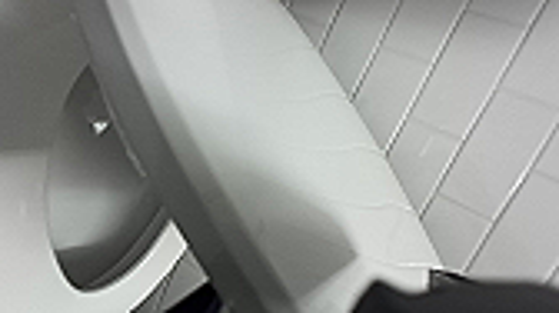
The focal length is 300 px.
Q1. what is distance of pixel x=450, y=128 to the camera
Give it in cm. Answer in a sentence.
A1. Its depth is about 44.3 cm.

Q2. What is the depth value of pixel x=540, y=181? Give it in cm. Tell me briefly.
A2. 40.1 cm or so.

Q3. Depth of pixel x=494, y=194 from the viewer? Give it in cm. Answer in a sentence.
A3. The camera is 42.1 cm from pixel x=494, y=194.

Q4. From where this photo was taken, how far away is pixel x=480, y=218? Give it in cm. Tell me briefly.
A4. 42.8 cm from the camera.

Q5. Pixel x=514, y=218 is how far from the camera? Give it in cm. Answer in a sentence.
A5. I'd estimate 41.1 cm.

